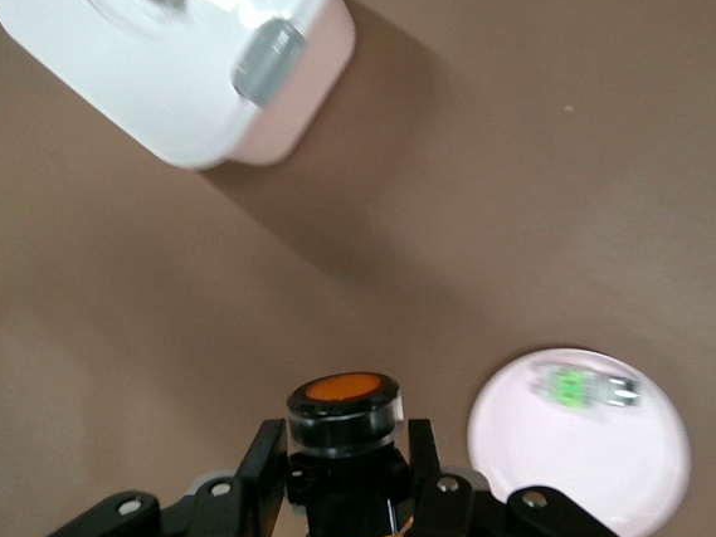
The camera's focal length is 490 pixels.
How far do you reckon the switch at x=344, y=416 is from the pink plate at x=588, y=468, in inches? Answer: 16.3 in
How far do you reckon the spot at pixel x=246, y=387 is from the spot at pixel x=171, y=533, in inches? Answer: 18.9 in
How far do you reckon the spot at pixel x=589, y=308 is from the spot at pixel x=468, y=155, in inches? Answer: 7.5 in
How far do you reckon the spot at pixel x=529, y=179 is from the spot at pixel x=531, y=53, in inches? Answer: 4.9 in
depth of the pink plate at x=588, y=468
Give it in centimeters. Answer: 44.9 cm
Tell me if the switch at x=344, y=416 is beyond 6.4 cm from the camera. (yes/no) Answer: yes
